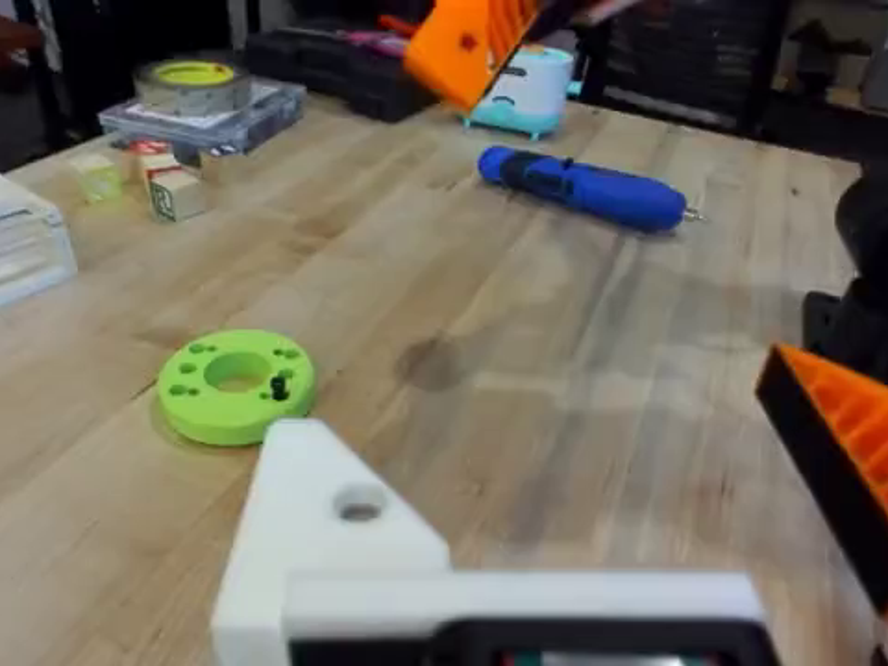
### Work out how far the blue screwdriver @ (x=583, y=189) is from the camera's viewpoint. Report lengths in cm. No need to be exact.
64 centimeters.

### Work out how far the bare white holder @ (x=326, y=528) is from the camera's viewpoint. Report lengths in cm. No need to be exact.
13 centimeters.

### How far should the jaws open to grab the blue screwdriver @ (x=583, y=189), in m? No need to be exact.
0.04 meters.

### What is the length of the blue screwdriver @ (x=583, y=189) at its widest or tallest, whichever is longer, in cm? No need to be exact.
21 centimeters.

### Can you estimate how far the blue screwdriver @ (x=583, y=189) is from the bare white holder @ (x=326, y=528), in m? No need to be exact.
0.56 meters.

